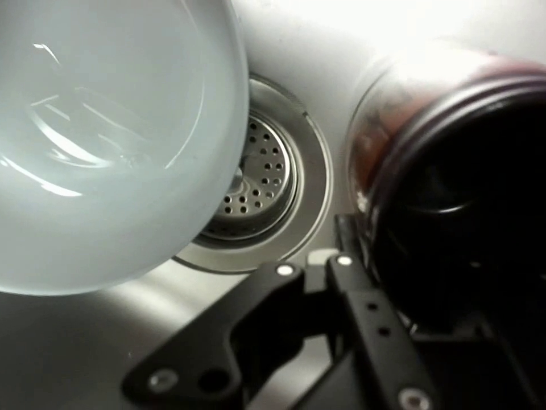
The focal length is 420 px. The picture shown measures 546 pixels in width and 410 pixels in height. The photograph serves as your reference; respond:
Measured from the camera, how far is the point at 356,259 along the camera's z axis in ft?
0.423

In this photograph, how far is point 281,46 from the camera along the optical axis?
0.704 feet

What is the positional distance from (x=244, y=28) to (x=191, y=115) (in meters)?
0.052

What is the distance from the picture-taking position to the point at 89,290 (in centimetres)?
19.2

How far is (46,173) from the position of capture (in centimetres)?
24.3

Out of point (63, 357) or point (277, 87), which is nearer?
point (277, 87)

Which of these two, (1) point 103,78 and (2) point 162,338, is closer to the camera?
(1) point 103,78

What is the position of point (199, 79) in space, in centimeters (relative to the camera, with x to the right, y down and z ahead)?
(-3.7, -6.4, 21.8)

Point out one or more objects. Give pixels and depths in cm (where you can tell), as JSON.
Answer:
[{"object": "dark reddish-brown cylindrical cup", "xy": [503, 199]}, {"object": "whitish round bowl", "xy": [104, 143], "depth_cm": 23.7}]

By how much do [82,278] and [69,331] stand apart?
8.6 cm

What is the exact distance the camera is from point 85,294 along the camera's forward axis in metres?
0.269

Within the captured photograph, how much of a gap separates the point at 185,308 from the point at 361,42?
0.621 ft

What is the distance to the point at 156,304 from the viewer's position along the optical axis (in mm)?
270

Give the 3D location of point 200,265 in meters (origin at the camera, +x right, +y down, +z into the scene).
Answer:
(-0.044, 0.037, 0.260)

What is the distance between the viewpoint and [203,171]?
21.7 cm

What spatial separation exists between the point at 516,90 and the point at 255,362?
4.36 inches

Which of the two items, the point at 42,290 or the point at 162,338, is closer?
the point at 42,290

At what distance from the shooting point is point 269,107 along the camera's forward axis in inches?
8.96
